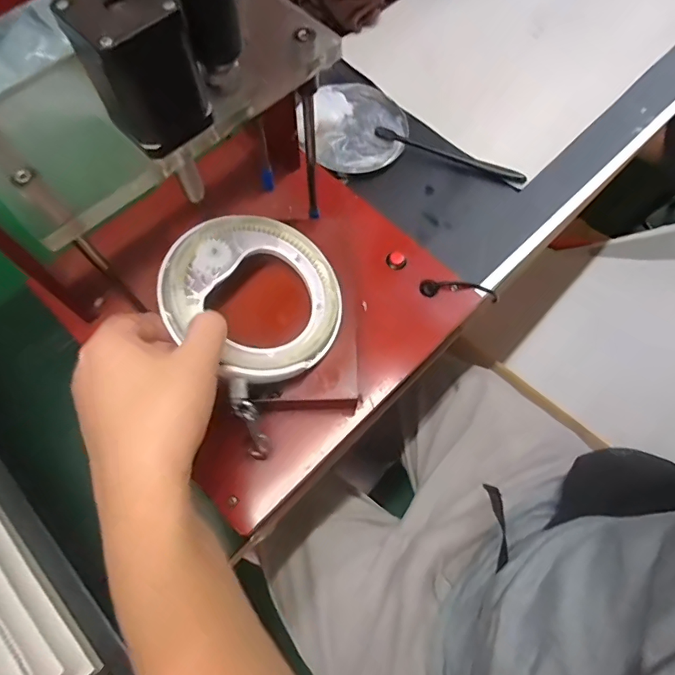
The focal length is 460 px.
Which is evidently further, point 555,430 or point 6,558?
point 555,430

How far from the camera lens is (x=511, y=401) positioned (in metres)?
0.63

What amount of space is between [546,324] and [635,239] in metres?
0.25

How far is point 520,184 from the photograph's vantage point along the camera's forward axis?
519 mm

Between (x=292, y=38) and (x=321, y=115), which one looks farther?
(x=321, y=115)

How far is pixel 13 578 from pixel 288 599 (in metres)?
0.32

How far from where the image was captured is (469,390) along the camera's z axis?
0.63m

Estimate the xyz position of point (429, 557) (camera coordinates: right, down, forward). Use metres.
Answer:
(0.098, 0.236, 0.495)

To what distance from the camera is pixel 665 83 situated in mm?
539

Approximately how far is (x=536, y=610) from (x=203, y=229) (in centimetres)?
39.4

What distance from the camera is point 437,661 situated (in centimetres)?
44.9

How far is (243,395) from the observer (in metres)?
0.31

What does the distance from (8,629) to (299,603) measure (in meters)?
0.32

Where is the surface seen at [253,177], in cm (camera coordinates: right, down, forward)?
(-8.4, -16.0, 46.1)

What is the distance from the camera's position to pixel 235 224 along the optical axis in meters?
0.36

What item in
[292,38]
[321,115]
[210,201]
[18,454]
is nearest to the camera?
[292,38]

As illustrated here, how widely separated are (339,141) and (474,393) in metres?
0.36

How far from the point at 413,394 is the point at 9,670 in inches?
20.42

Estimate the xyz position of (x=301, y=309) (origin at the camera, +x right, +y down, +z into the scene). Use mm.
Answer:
(-29, -23, 370)

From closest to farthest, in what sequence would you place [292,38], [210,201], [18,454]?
1. [292,38]
2. [18,454]
3. [210,201]

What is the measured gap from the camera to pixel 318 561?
52.1 centimetres

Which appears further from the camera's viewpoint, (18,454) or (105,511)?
(18,454)

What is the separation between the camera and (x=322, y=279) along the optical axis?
0.37 meters
